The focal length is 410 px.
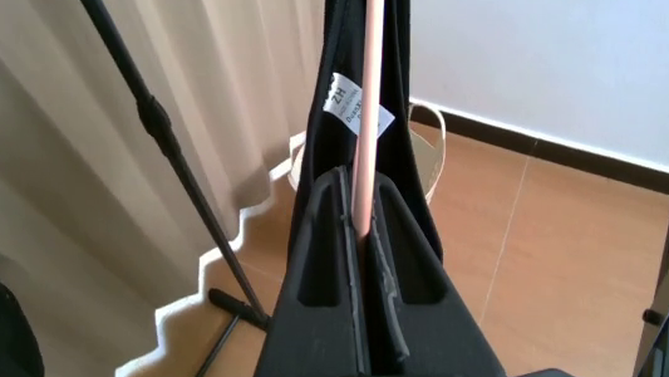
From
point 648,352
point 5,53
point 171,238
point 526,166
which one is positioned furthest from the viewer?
point 526,166

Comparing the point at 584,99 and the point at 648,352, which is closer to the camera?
the point at 648,352

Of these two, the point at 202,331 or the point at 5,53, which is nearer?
the point at 5,53

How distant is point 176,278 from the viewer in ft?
3.68

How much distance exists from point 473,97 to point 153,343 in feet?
4.27

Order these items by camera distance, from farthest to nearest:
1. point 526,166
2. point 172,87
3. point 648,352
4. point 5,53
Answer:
point 526,166 > point 172,87 > point 5,53 > point 648,352

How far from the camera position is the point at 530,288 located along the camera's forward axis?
1.18 m

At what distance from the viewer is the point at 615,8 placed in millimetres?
1065

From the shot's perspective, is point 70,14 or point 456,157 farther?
point 456,157

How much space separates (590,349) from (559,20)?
89.1cm

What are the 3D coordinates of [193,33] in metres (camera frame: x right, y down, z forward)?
(-0.293, -0.322, 0.838)

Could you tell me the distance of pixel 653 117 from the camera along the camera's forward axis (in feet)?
3.99

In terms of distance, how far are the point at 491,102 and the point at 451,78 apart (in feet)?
0.53

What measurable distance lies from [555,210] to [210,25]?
117.4 cm

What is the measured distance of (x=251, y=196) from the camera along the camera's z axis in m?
1.33

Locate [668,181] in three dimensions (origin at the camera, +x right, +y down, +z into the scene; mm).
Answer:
(1066, -22, 1318)

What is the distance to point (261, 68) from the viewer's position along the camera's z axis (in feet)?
3.69

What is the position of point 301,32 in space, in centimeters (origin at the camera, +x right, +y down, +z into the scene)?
(-10.6, -49.5, 129.2)

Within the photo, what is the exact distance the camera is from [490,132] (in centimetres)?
149.8

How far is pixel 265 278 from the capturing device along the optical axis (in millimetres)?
1259

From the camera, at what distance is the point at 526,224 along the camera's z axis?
131.7cm

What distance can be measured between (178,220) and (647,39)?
1.32m

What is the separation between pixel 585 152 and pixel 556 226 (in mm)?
286
